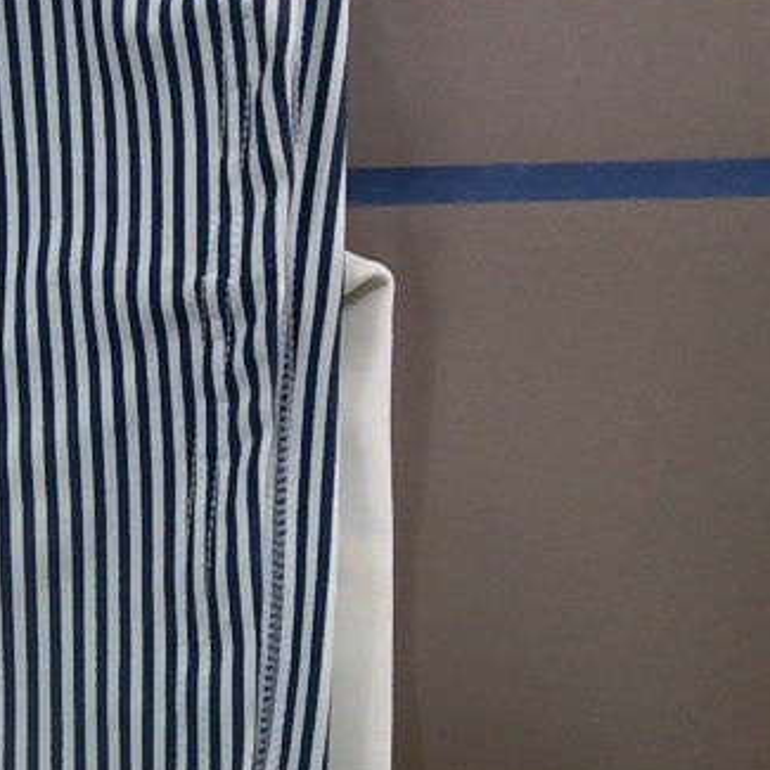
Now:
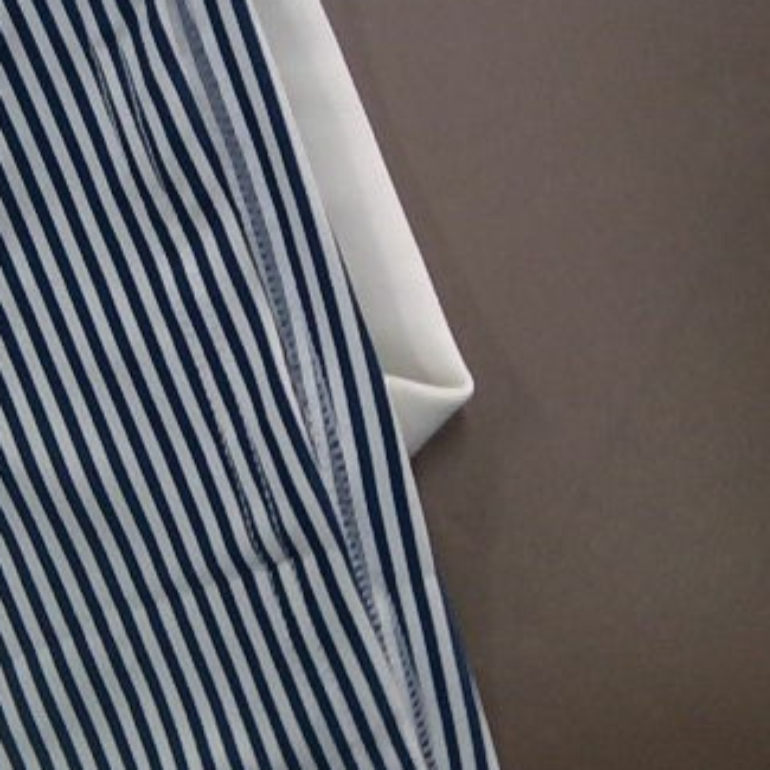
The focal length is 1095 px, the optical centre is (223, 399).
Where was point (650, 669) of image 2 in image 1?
out of view
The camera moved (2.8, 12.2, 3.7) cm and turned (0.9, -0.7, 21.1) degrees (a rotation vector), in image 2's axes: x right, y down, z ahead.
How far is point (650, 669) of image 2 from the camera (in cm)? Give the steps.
In image 1: out of view, so can't triangulate
Depth by eye ~ 25.5 cm
